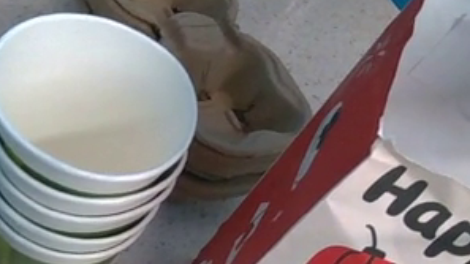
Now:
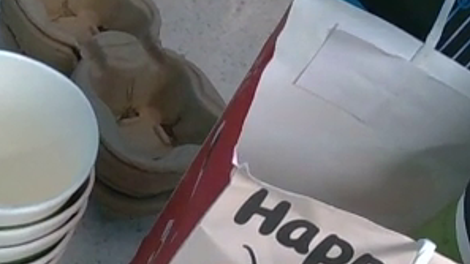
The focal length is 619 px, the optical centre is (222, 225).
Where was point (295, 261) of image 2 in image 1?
[418, 246]
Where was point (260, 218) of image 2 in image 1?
[390, 197]
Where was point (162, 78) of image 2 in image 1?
[237, 62]
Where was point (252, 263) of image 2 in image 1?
[372, 244]
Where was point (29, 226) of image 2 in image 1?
[121, 197]
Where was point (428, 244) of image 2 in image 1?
out of view
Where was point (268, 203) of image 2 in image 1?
[403, 181]
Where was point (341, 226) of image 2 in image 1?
out of view
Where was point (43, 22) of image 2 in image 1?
out of view
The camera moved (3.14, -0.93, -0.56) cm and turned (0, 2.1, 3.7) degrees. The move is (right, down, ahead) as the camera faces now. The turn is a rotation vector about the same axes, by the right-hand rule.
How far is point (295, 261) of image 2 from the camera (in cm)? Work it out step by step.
Same point in image 1: (418, 246)
Lens distortion: small
Corrected for the turn = (418, 246) rotated by (0, -2.1, -3.7) degrees = (394, 234)
Parallax in x = 394 - 295 = 99 px
Pixels from centre = 394 - 222 = 172 px
Depth = (focal length * move right - pixels from centre * move ahead) / parallax = (619 * 3.14 - 172 * (-0.56)) / 99 = (1943.66 - (-96.32)) / 99 = 2039.98 / 99 = 20.6 cm
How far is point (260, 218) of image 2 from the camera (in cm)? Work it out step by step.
Same point in image 1: (390, 197)
Lens distortion: small
Corrected for the turn = (390, 197) rotated by (0, -2.1, -3.7) degrees = (364, 187)
Parallax in x = 364 - 260 = 104 px
Pixels from centre = 364 - 222 = 142 px
Depth = (focal length * move right - pixels from centre * move ahead) / parallax = (619 * 3.14 - 142 * (-0.56)) / 104 = (1943.66 - (-79.52)) / 104 = 2023.18 / 104 = 19.5 cm
